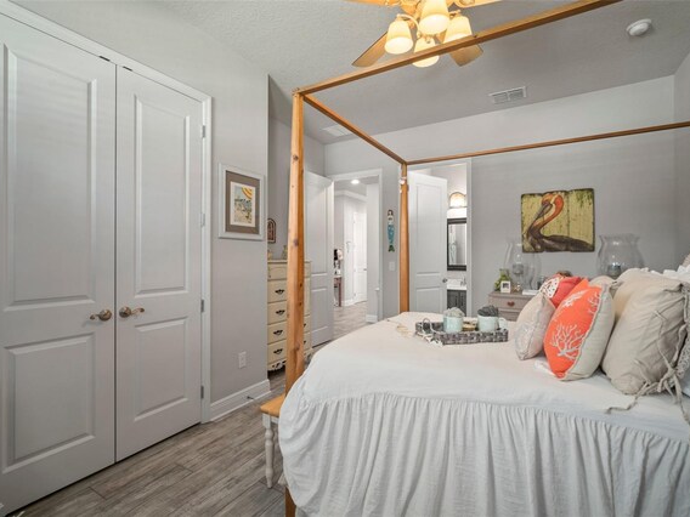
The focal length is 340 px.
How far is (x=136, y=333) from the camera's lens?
81.0 inches

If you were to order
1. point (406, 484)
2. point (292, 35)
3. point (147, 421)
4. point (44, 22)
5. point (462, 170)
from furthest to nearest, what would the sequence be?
1. point (462, 170)
2. point (292, 35)
3. point (147, 421)
4. point (44, 22)
5. point (406, 484)

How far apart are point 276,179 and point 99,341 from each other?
263 cm

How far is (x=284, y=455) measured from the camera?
4.72 ft

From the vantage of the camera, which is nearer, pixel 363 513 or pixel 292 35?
pixel 363 513

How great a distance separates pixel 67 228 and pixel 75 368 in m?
0.74

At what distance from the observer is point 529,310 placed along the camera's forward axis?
5.18 ft

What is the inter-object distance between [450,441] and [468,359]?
0.33 meters

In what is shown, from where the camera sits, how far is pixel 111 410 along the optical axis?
1.92 meters

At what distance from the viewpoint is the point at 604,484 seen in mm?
1042

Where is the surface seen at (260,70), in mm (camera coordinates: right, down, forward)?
(-736, -1631, 2934)

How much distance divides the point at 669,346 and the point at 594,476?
18.7 inches

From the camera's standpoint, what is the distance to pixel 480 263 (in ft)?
12.8

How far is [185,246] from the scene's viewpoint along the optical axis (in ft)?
7.66

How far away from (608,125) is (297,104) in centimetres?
330

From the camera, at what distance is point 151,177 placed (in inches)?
83.8

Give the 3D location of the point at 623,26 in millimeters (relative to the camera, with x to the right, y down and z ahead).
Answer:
(1953, -1631, 2416)

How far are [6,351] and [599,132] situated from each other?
15.5 ft

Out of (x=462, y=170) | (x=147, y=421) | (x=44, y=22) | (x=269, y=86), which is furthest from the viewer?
(x=462, y=170)

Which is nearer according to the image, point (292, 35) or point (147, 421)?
point (147, 421)

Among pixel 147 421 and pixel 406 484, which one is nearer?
pixel 406 484

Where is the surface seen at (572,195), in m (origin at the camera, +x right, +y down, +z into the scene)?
(2.28, -0.63, 3.45)

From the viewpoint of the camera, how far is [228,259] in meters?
2.65
